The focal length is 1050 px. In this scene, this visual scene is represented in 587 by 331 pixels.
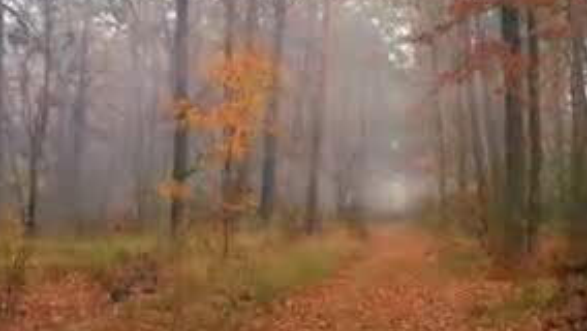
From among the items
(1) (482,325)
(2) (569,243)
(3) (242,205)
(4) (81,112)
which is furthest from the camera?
(4) (81,112)

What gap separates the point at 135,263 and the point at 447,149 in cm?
2131

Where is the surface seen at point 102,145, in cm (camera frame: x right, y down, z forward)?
(-889, -95, 5016)

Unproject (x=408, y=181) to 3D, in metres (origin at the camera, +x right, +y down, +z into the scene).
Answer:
(5.89, 0.80, 53.81)

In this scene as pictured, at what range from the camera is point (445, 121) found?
127 ft

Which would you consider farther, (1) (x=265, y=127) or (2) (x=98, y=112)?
(2) (x=98, y=112)

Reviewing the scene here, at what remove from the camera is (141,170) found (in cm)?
3630

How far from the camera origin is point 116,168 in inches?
1769

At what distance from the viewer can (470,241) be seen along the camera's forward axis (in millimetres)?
18772

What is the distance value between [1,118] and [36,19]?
7.51 metres

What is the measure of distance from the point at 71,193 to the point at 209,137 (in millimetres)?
13876

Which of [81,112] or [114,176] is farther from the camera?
[114,176]

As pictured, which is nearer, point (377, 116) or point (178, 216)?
point (178, 216)

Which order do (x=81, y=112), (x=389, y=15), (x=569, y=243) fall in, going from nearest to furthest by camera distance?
(x=569, y=243) → (x=81, y=112) → (x=389, y=15)

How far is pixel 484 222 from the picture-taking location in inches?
594

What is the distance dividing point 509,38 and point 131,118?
110 ft

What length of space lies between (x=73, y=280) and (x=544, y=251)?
5888 mm

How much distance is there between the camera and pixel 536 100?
46.5 ft

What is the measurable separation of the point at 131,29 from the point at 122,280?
87.5 ft

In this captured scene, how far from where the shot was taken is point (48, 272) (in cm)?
1361

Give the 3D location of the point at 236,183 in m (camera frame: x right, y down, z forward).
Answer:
(-0.90, 0.27, 16.98)

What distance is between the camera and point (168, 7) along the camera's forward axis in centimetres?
3722

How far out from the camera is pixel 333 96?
46959 millimetres
